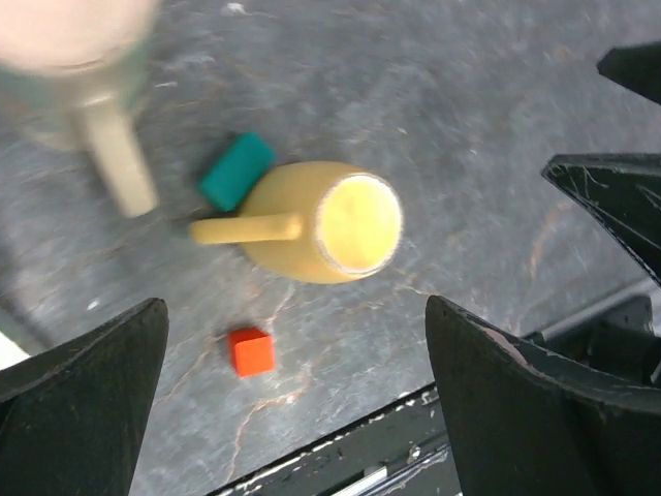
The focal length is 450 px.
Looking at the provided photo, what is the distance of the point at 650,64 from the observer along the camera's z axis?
24.8cm

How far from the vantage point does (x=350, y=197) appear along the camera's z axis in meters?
0.239

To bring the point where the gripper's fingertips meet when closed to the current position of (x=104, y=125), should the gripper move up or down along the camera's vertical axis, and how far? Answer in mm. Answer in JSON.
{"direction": "up", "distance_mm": 73}

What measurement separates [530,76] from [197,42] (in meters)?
0.316

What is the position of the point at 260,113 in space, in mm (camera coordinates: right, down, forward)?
(-50, -96, 317)

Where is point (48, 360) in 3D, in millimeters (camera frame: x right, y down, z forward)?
(-59, 23, 89)

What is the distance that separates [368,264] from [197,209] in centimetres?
12.9

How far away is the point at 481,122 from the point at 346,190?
23.4 centimetres

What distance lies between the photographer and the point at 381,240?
250 mm

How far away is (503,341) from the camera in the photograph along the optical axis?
0.105 metres

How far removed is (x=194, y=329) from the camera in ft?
1.006

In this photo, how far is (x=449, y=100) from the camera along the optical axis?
1.297 feet

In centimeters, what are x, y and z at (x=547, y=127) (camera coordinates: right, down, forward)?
(21.4, -11.9, 45.5)

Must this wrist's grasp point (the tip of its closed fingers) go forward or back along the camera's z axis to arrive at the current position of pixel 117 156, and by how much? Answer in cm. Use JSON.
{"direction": "forward", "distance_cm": 5.2}

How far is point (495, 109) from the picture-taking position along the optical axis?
0.421 meters

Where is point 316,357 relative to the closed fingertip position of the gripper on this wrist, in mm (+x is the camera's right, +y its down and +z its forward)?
(1, 67, 205)

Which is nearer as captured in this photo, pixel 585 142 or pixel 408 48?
pixel 408 48

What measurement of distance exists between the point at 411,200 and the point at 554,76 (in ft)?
0.695

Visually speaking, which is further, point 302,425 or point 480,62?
point 480,62

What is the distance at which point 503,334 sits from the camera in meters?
0.110

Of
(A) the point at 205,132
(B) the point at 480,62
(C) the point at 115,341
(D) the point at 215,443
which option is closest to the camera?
(C) the point at 115,341

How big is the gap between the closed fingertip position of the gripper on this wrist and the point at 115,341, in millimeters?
60

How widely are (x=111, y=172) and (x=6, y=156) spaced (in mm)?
97

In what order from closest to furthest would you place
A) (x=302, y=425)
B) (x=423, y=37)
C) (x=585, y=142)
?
(x=302, y=425) → (x=423, y=37) → (x=585, y=142)

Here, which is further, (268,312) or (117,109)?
(268,312)

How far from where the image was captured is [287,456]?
0.351 m

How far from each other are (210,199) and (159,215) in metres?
0.036
